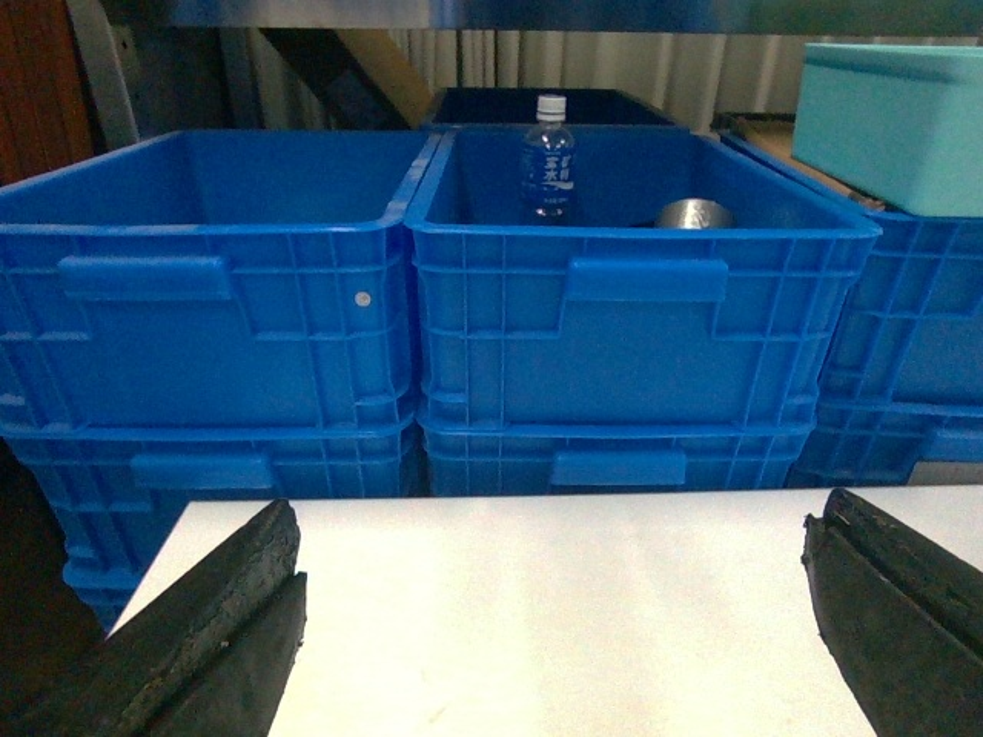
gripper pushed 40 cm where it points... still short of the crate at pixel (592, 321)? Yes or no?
no
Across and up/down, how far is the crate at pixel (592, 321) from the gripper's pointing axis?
5.3 cm to the right, 11.3 cm down
